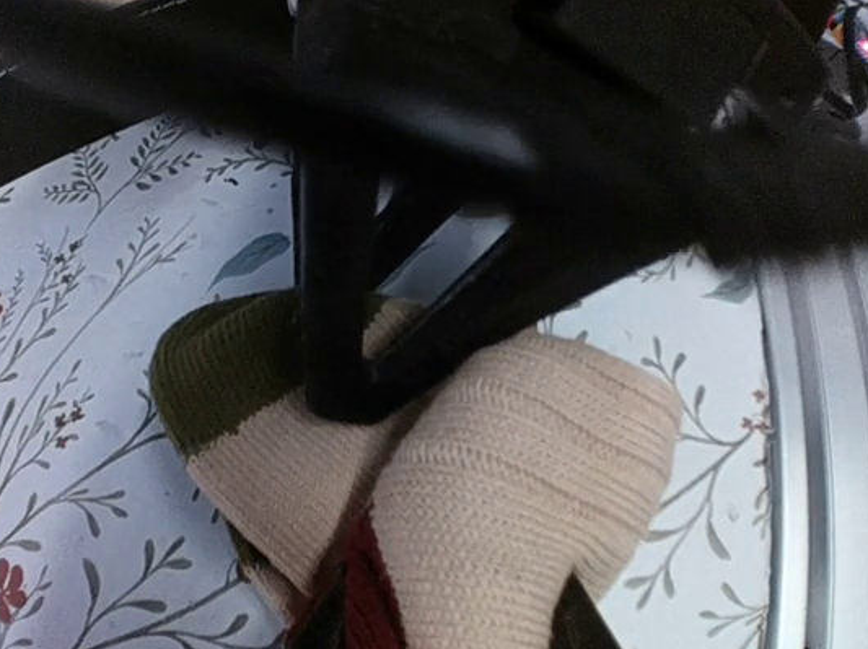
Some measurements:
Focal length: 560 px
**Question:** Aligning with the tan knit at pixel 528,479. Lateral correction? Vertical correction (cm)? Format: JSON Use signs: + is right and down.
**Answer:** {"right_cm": 1.1, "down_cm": -3.1}

